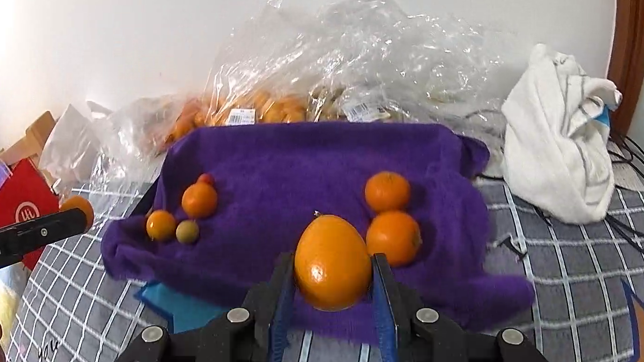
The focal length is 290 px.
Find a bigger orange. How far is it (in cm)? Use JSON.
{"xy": [332, 261], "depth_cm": 10.4}
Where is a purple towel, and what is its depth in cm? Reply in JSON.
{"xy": [276, 175], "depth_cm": 32.1}
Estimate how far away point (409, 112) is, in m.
0.317
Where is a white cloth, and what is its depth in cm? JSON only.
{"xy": [556, 158], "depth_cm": 19.1}
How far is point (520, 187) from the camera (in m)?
0.224
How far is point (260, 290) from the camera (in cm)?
9.0
